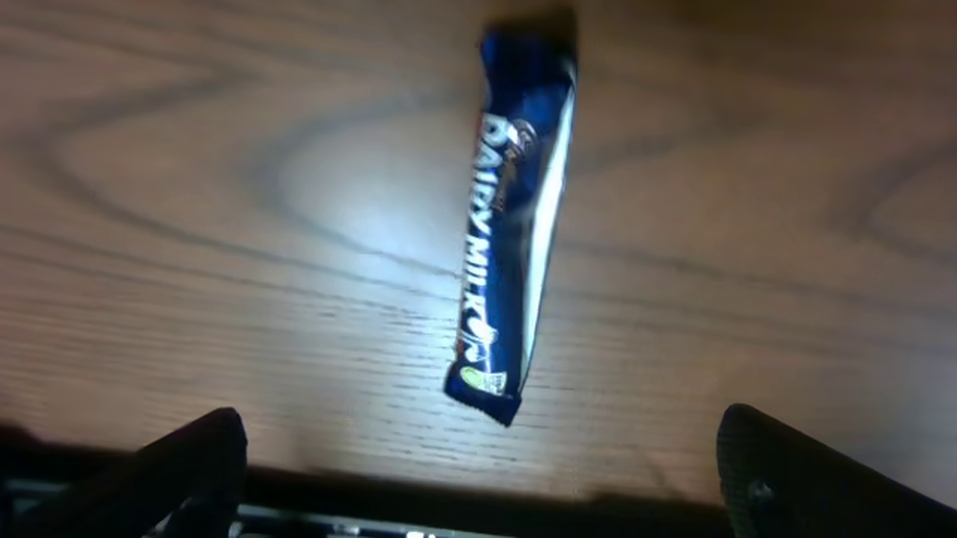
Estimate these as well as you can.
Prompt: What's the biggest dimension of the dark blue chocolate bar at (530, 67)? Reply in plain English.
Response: It's about 5.8 inches long.

